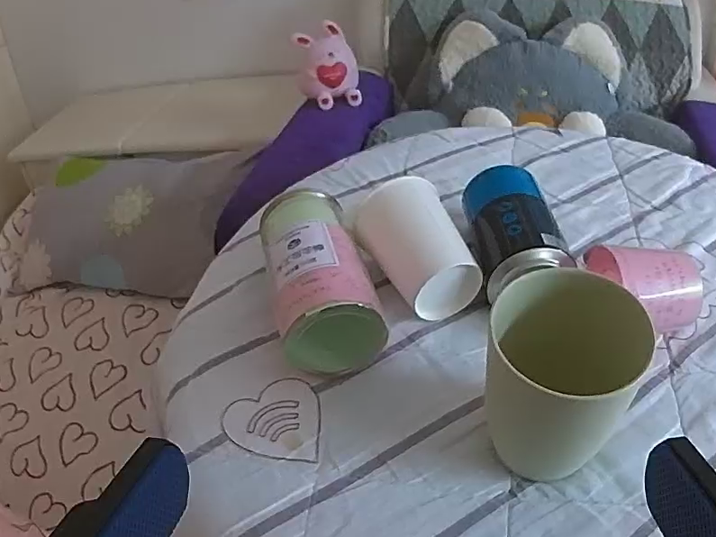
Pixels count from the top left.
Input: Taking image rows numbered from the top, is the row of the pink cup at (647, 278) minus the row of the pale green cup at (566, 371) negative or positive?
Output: negative
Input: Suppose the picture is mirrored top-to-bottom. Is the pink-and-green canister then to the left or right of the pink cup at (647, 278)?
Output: left
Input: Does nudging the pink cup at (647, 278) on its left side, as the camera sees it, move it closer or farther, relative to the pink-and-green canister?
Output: farther
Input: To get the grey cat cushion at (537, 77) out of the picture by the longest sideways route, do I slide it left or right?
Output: left
